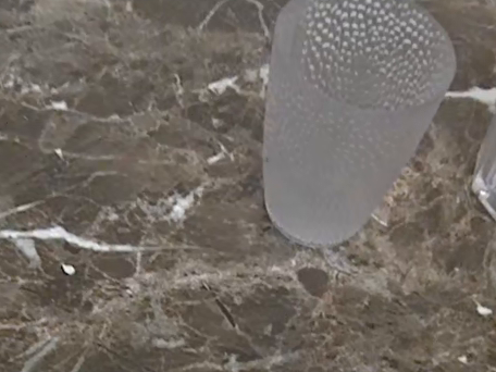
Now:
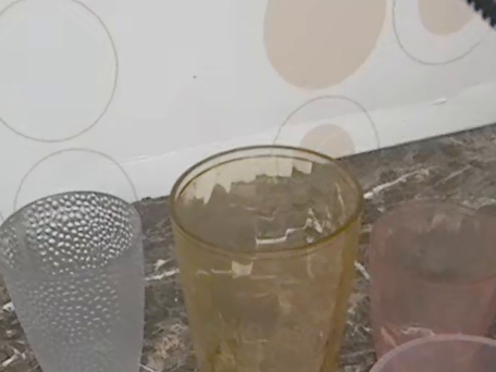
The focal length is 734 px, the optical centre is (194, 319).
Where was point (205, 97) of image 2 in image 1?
out of view
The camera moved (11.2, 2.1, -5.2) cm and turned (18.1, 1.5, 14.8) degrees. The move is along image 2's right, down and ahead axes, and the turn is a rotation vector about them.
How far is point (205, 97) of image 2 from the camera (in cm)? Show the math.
Match in image 1: out of view, so can't triangulate
Depth by eye ≈ 60.0 cm
